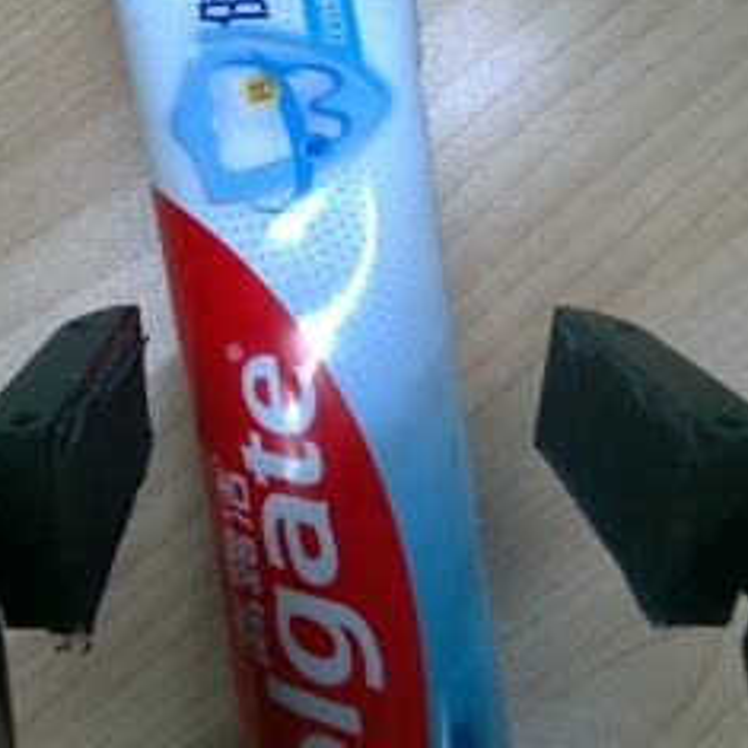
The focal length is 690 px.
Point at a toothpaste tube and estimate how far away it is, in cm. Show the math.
Location: (272, 65)
Edges: (189, 380), (451, 347)
Apparent size = sqrt((451 - 189)^2 + (380 - 347)^2) = 264 px
Actual size ≈ 3.7 cm
Depth = focal length * actual size / apparent size = 690 * 3.7 / 264 = 9.7 cm
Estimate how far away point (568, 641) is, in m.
0.12
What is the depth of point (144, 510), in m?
0.12
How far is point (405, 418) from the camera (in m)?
0.09
